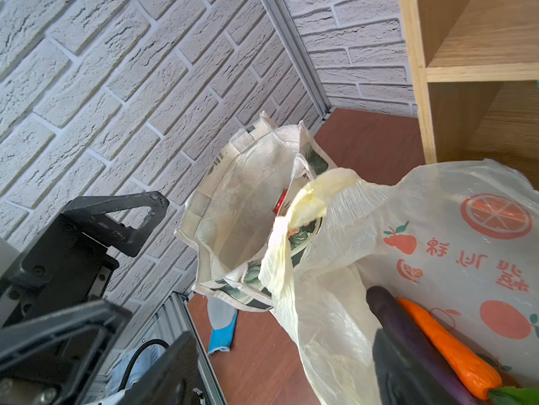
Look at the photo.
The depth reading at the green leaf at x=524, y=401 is 25.6 cm.
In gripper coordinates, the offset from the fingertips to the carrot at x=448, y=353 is 20.3 cm to the right, 19.5 cm down and 12.2 cm forward.
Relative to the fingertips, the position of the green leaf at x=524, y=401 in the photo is lower.
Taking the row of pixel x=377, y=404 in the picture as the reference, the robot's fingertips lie above it.
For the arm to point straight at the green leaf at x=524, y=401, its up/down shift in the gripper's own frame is 20.2 cm down.
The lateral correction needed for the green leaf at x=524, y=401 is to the right.
